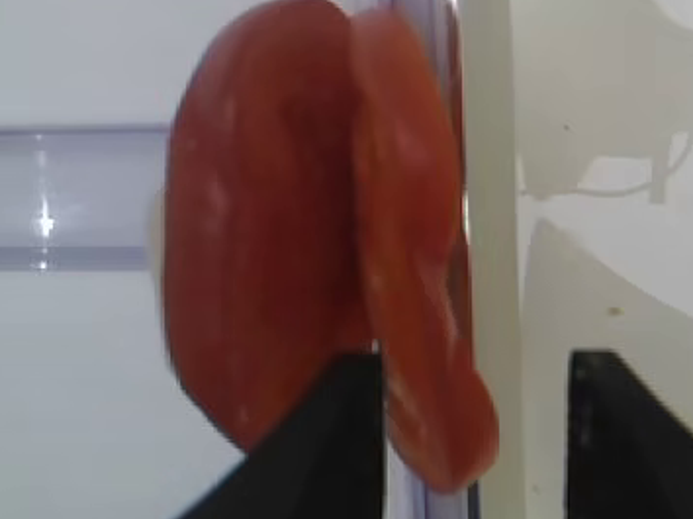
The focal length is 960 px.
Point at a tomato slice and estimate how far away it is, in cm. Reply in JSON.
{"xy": [410, 185], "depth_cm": 14.9}
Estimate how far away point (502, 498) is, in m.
0.231
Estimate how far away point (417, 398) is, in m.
0.163
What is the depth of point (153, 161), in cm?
22.0
